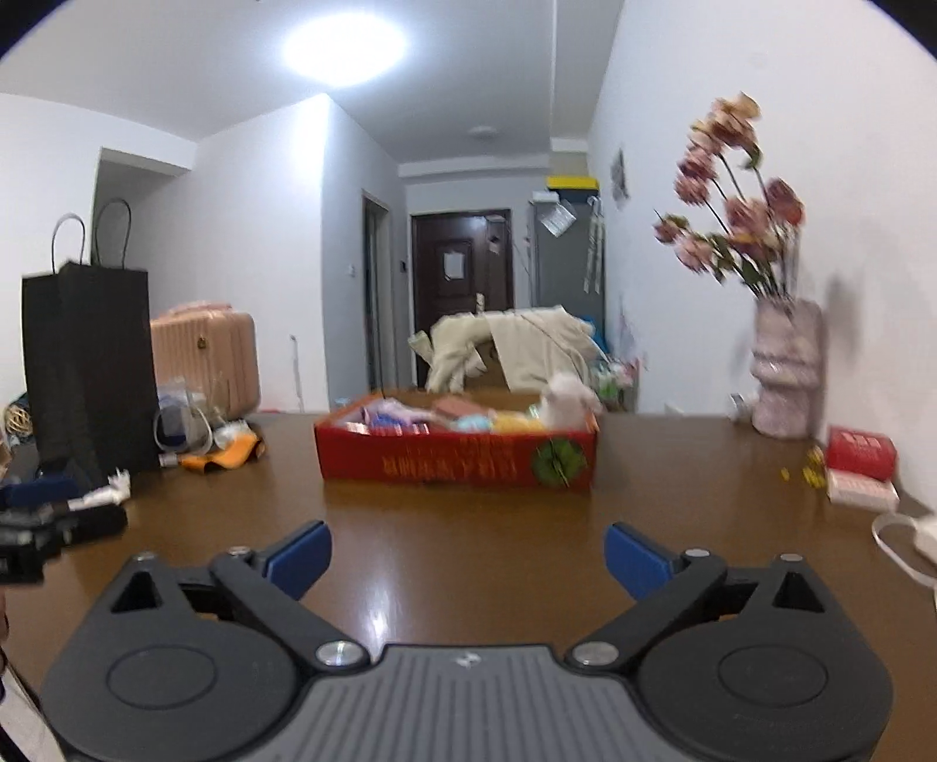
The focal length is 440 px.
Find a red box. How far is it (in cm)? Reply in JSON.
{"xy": [551, 459], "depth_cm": 45.4}
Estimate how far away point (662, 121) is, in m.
1.239
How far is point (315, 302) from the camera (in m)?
2.836
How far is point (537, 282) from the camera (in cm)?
307.2
